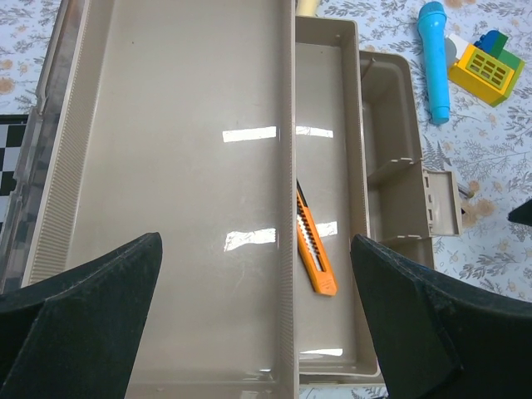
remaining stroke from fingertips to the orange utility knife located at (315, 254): 9 centimetres.
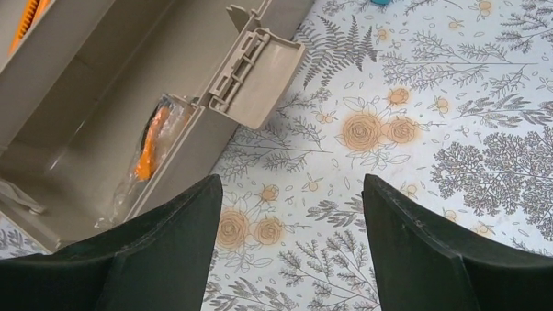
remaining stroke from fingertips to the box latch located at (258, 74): 17 centimetres.
